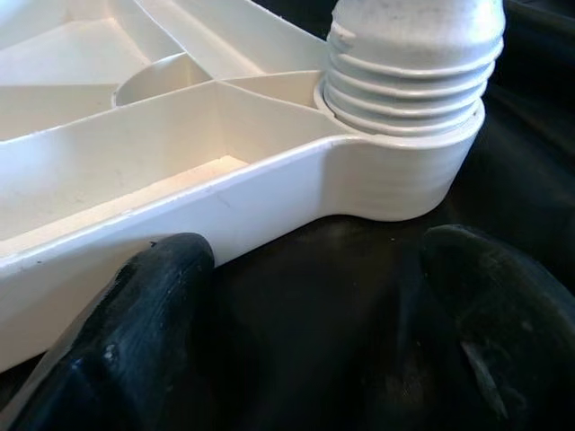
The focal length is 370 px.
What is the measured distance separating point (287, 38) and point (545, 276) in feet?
0.510

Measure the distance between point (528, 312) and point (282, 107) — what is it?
8.9 cm

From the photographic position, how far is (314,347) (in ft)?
0.325

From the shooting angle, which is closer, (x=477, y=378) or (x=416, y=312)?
(x=477, y=378)

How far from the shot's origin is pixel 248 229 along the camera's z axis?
10.7 centimetres

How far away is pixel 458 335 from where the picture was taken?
0.269ft

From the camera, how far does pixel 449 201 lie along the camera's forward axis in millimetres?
138

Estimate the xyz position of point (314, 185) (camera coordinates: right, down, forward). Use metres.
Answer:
(0.008, -0.008, 0.110)

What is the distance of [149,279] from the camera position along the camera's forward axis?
0.069 metres

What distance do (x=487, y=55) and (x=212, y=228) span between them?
0.084 metres

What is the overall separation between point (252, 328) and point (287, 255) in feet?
0.090

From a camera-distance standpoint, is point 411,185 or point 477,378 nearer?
point 477,378

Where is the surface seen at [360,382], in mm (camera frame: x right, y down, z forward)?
(19, 44, 93)

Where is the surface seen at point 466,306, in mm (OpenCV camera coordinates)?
(39, 21, 78)

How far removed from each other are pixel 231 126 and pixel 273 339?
85 millimetres

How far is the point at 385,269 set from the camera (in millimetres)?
117

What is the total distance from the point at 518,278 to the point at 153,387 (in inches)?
2.73

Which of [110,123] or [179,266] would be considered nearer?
[179,266]

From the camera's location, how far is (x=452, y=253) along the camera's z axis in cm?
8.3

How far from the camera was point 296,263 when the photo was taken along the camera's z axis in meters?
0.119

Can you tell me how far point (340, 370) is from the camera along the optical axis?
0.095m
